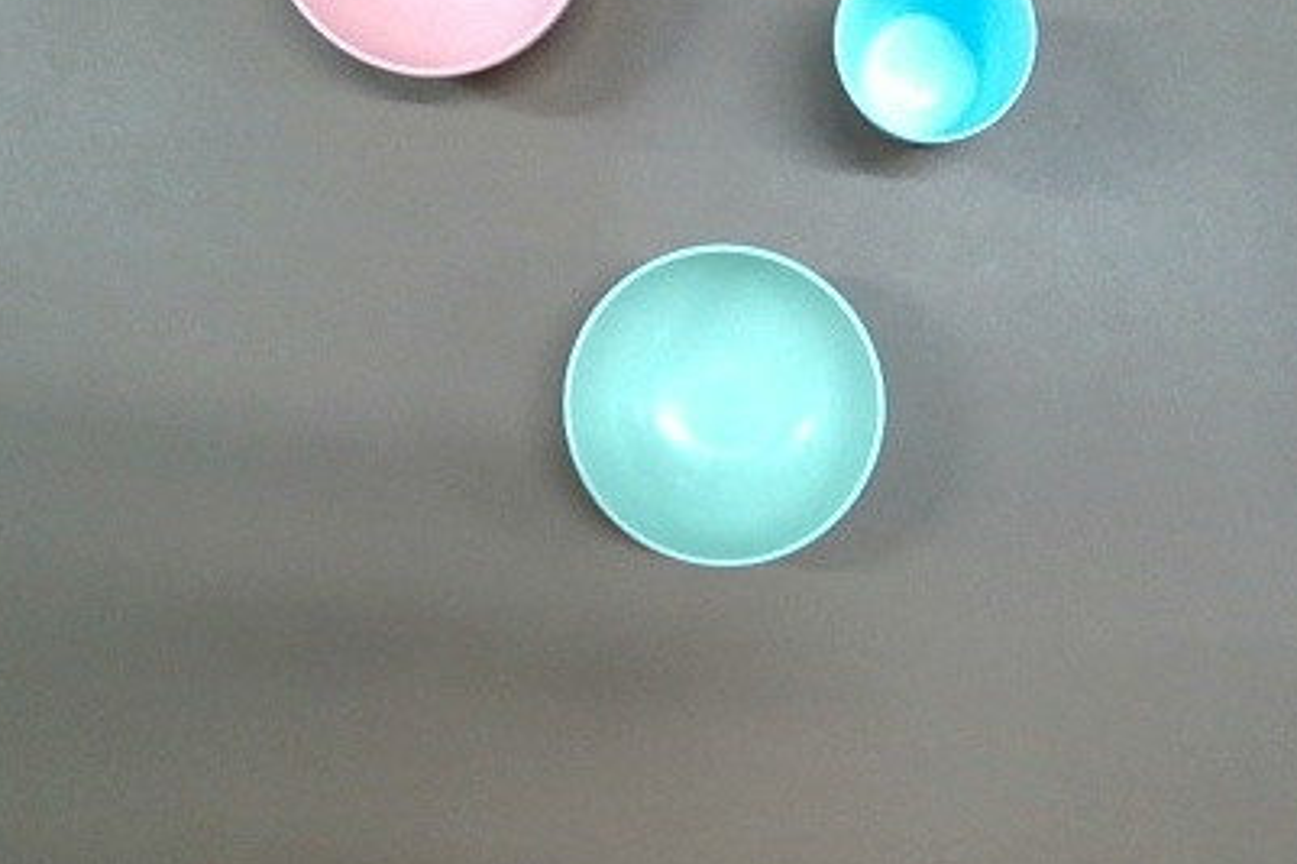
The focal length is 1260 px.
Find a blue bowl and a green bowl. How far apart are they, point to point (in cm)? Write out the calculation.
Blue bowl: pixel (936, 33), depth ≈ 53.9 cm
Green bowl: pixel (726, 402), depth ≈ 57.4 cm
Offset in the image plane ≈ 18.2 cm
Depth offset = 57.4 - 53.9 = 3.5 cm
Total distance = sqrt(offset in the image plane^2 + depth offset^2) = sqrt(18.2^2 + 3.5^2) = 18.5 cm
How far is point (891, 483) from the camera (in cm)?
58.5
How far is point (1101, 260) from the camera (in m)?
0.564
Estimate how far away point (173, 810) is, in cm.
61.6
